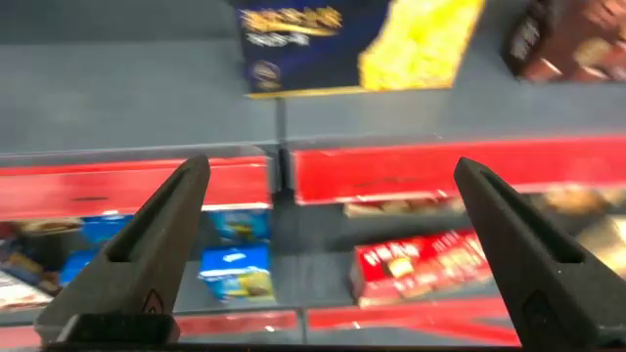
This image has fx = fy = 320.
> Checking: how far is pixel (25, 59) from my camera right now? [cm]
~28.8 cm
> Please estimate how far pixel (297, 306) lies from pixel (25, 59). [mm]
~509 mm
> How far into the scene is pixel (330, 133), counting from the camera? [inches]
~9.1 in
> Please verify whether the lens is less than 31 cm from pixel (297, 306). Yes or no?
no
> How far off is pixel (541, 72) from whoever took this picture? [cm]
~25.5 cm
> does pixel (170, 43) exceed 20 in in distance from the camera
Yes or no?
no
